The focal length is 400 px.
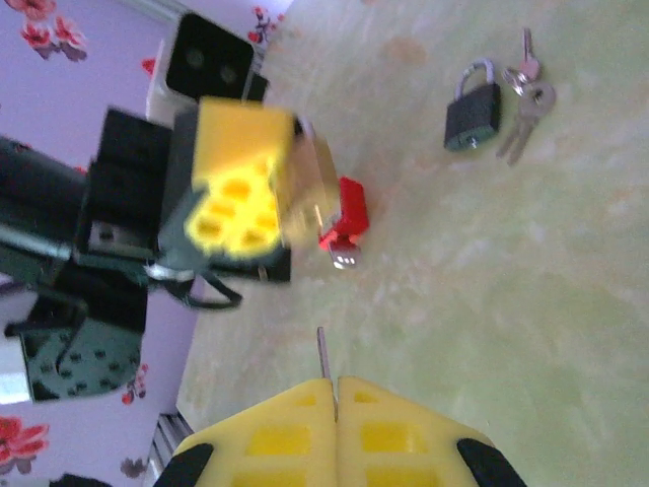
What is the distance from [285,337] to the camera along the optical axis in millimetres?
356

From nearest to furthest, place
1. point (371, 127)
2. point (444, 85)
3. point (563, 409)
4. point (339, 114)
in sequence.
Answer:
1. point (563, 409)
2. point (444, 85)
3. point (371, 127)
4. point (339, 114)

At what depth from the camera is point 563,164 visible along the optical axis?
170 mm

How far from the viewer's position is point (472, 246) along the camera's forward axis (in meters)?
0.202

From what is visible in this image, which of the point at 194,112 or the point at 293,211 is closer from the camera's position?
the point at 293,211

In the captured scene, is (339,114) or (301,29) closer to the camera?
(339,114)

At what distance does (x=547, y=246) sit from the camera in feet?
0.546

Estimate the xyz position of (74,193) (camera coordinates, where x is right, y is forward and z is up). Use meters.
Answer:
(-0.148, 0.229, 0.030)

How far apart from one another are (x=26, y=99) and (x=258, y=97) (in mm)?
630

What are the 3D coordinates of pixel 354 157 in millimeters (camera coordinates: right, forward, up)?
(23, 338, 74)

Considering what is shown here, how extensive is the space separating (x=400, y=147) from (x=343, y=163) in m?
0.079

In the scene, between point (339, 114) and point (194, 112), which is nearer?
point (194, 112)

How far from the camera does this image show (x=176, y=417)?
662 mm

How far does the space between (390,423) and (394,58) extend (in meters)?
0.317

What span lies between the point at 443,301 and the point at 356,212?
10.4 centimetres

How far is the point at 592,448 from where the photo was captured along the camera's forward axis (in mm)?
132

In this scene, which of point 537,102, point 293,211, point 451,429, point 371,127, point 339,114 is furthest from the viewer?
point 339,114

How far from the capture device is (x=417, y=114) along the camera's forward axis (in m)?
0.275

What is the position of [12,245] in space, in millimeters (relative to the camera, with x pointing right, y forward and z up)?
(-178, 221, 0)

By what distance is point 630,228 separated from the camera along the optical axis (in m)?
0.141

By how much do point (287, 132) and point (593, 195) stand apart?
123 millimetres

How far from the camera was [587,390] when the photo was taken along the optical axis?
13.9cm

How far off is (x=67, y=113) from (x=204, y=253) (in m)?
0.672
